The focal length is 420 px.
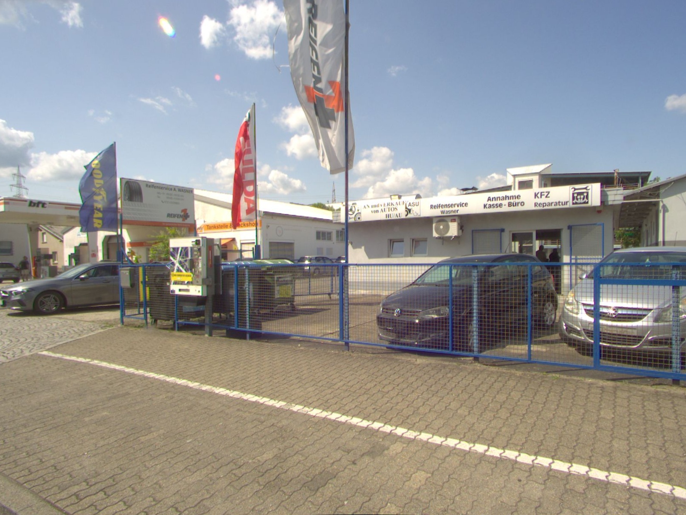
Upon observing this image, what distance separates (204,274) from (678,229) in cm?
3073

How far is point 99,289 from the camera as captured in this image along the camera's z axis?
1292 centimetres

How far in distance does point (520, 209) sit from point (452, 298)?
8.93 meters

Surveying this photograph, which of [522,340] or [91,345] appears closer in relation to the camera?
[522,340]

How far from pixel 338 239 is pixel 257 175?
2529cm

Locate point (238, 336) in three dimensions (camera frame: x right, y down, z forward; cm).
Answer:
(-192, 141, 787)

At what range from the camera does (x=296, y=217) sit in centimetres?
3291

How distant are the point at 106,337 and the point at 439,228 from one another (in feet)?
34.4

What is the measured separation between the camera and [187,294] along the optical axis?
786cm

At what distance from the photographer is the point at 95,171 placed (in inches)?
684

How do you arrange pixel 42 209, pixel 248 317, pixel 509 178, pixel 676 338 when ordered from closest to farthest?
1. pixel 676 338
2. pixel 248 317
3. pixel 42 209
4. pixel 509 178

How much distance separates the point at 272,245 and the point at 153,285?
72.5 feet

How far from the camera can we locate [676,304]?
4321mm

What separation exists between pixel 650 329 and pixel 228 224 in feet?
99.4

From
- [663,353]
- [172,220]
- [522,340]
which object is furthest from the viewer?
[172,220]

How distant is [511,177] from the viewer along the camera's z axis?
244 ft

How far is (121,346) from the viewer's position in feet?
23.6

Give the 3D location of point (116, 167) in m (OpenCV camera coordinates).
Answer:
(-9.21, -3.53, 17.67)

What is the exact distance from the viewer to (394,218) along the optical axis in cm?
1546

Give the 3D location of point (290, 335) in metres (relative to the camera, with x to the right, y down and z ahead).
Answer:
(-1.01, 1.45, 8.17)

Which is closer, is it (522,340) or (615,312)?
(615,312)

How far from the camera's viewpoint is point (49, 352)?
22.8ft

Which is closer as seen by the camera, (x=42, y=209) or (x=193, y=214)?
(x=193, y=214)
